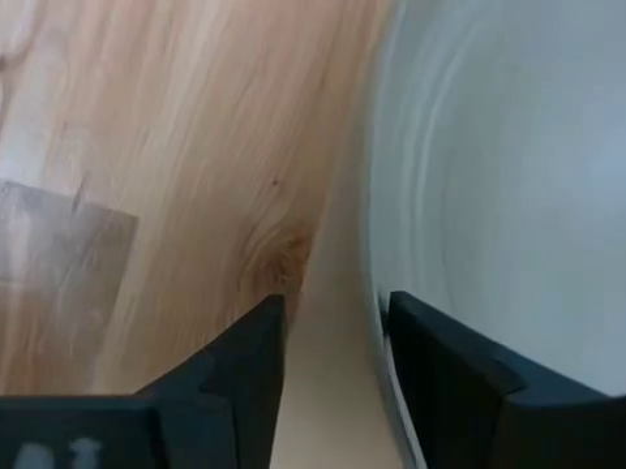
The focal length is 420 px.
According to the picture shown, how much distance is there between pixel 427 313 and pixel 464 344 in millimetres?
17

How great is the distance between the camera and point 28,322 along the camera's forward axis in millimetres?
88

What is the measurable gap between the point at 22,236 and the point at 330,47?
0.089 meters

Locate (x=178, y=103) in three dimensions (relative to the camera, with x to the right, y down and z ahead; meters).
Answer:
(-0.033, -0.031, 0.100)

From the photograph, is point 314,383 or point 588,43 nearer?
point 314,383

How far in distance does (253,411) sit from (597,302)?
13.3 cm

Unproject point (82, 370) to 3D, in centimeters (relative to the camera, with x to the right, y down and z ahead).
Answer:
(-5.2, 3.1, 9.2)

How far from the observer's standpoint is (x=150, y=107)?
0.098 meters

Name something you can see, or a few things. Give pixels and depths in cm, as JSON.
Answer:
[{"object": "grey-green plate", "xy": [526, 170], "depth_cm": 13.6}]

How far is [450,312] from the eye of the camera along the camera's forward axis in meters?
0.125

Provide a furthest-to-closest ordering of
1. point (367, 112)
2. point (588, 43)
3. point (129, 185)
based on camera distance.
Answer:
point (588, 43), point (367, 112), point (129, 185)

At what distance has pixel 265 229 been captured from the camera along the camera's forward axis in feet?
0.355

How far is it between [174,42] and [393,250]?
0.078m

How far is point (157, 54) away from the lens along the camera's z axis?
9.8 cm

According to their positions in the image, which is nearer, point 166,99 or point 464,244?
point 166,99

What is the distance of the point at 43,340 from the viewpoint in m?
0.089

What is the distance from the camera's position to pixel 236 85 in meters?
0.106

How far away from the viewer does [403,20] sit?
4.79 inches
